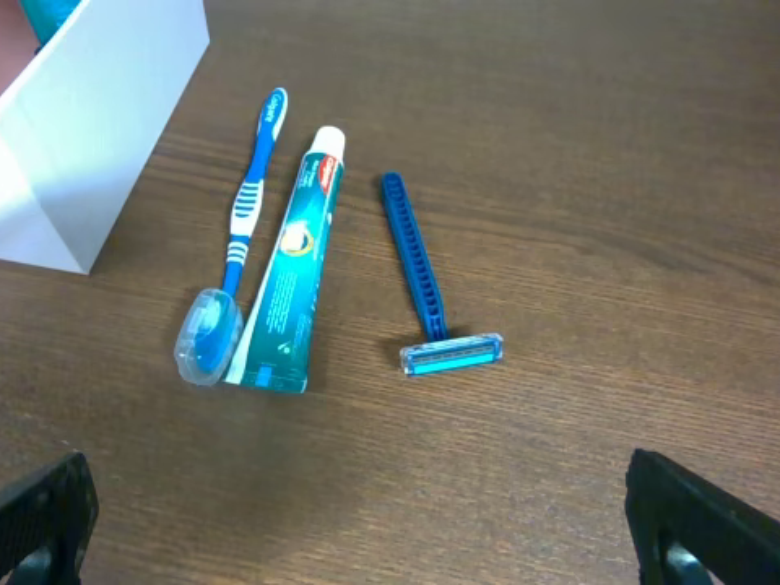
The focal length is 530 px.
gripper to the toothpaste tube at <272, 358>: go left or go right? left
Measure the gap from the fingertips to the blue razor at <447, 355>. (in cm) 13cm
Relative to the TCP, is the toothbrush at <213, 324> off to the right? no
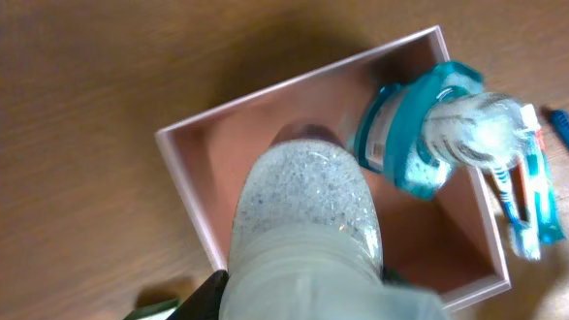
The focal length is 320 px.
gripper to the container at <441, 243>: go left or go right? right
